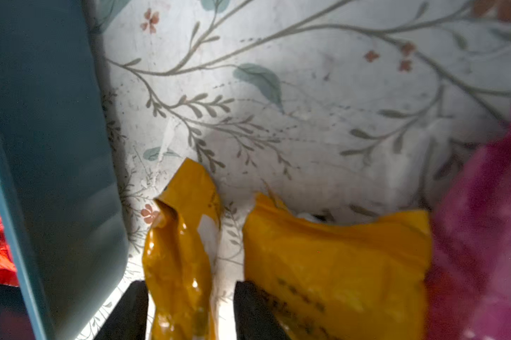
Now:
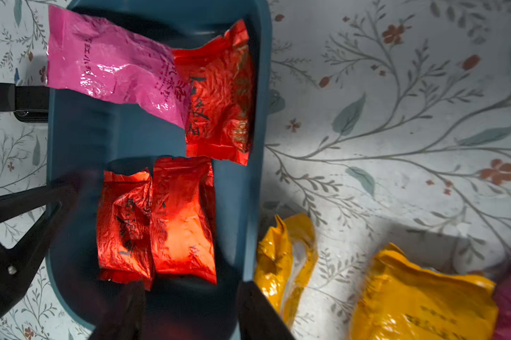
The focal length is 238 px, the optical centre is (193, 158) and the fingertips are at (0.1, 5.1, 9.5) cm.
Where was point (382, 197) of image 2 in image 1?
[294, 105]
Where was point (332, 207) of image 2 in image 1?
[226, 138]
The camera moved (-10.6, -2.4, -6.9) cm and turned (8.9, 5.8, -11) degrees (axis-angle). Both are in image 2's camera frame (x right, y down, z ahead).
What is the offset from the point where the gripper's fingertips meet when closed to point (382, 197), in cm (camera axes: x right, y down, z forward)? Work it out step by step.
Same point in image 1: (294, 105)
Lens distortion: small
Corrected for the turn = (294, 105) rotated by (-8.9, -5.8, 11) degrees = (270, 161)
Shift in x = 270 - 382 = -112 px
Pixels from centre = 270 - 193 = 77 px
Depth = (focal length × move right - pixels from centre × move ahead) / shift = (238 × (-10.6) - 77 × (-6.9)) / (-112) = (-2522.8 - (-531.3)) / (-112) = -1991.5 / (-112) = 17.8 cm
Right of the camera ≈ 14.1 cm
Down from the camera ≈ 2.7 cm
Offset = (right, down, depth) - fingertips = (14.1, 2.7, 17.8) - (0.1, 5.1, 9.5) = (14.0, -2.4, 8.3) cm
Between the fingers? no
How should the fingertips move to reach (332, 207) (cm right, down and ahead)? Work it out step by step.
Same point in image 1: (226, 138)
Lens distortion: small
Corrected for the turn = (226, 138) rotated by (-8.9, -5.8, 11) degrees = (201, 179)
Shift in x = 201 - 332 = -131 px
Pixels from centre = 201 - 193 = 8 px
Depth = (focal length × move right - pixels from centre × move ahead) / shift = (238 × (-10.6) - 8 × (-6.9)) / (-131) = (-2522.8 - (-55.2)) / (-131) = -2467.6 / (-131) = 18.8 cm
Right of the camera ≈ 11.0 cm
Down from the camera ≈ 3.6 cm
Offset = (right, down, depth) - fingertips = (11.0, 3.6, 18.8) - (0.1, 5.1, 9.5) = (10.9, -1.5, 9.3) cm
Between the fingers? no
